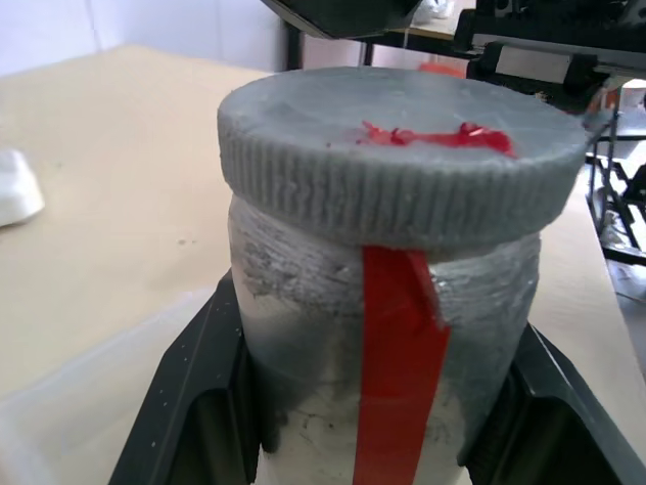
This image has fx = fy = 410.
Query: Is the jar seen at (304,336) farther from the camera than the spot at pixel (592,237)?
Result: no
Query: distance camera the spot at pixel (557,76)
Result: The camera's distance to the spot at pixel (557,76) comes out to 108 mm.
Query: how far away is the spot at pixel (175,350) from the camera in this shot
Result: The camera sees the spot at pixel (175,350) at a depth of 64 mm.
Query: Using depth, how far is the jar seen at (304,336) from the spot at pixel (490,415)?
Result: The straight-line distance between the jar seen at (304,336) and the spot at pixel (490,415) is 34 mm.
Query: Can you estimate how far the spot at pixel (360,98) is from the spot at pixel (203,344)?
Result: The distance of the spot at pixel (203,344) from the spot at pixel (360,98) is about 46 mm.
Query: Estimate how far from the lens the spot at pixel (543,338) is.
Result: The depth of the spot at pixel (543,338) is 69 mm.
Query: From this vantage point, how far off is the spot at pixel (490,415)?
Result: Looking through the camera, the spot at pixel (490,415) is about 64 mm away.
